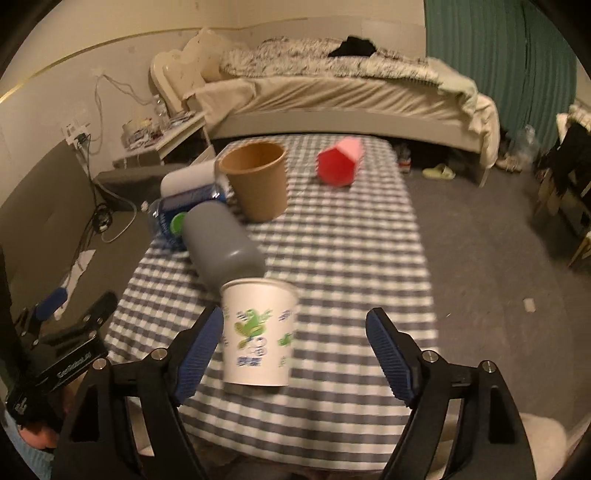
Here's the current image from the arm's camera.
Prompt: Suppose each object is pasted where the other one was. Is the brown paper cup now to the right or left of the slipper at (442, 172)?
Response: right

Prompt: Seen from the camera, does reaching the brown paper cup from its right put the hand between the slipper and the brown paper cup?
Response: yes

